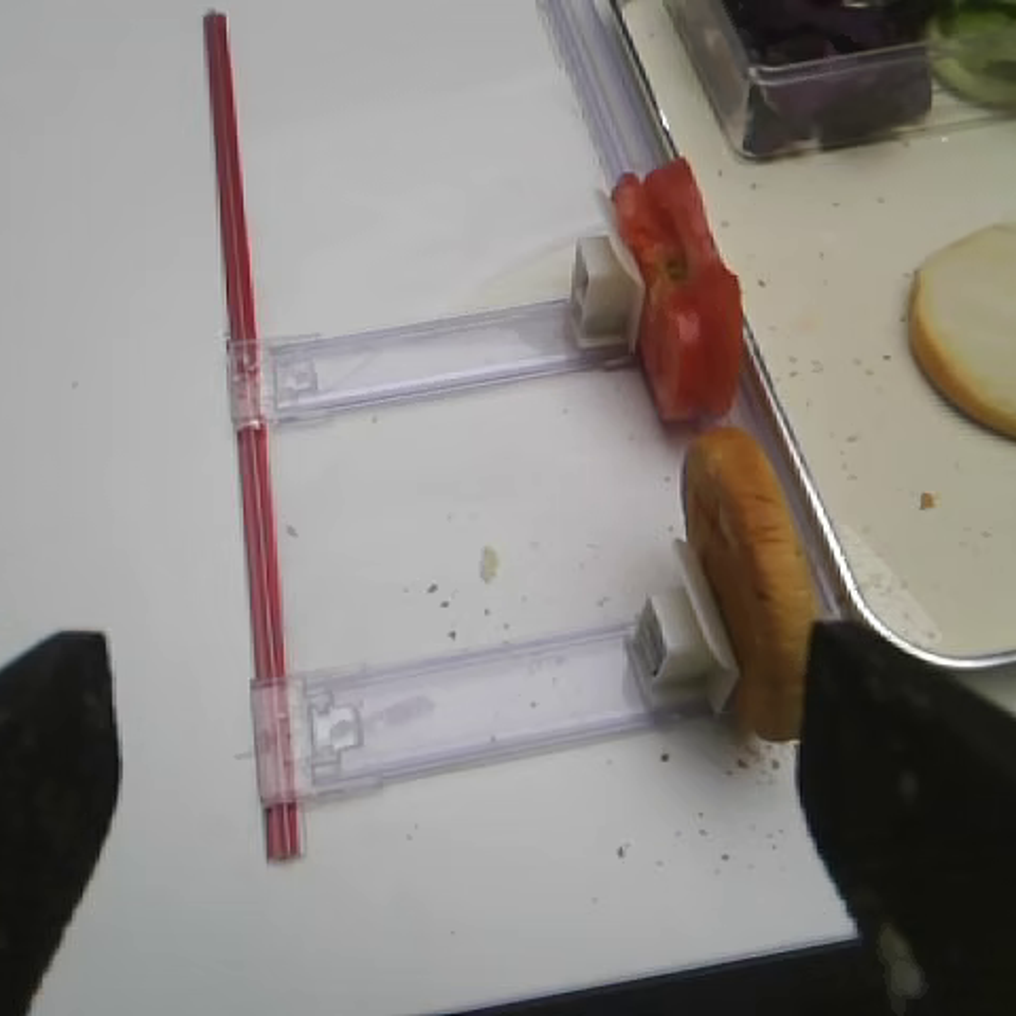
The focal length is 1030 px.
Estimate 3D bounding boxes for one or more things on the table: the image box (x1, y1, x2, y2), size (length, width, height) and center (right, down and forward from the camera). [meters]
1. red tomato slice: [612, 159, 743, 421], [0.084, 0.025, 0.067], [0.056, -0.068, 0.367] m

